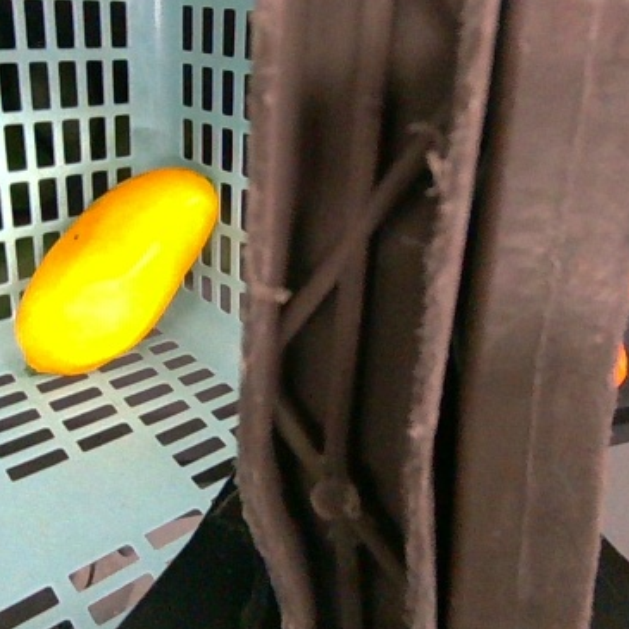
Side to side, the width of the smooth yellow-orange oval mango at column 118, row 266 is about 5.6 centimeters.
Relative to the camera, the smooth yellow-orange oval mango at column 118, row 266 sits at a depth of 29.0 centimeters.
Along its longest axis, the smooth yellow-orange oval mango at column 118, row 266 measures 10.8 centimeters.
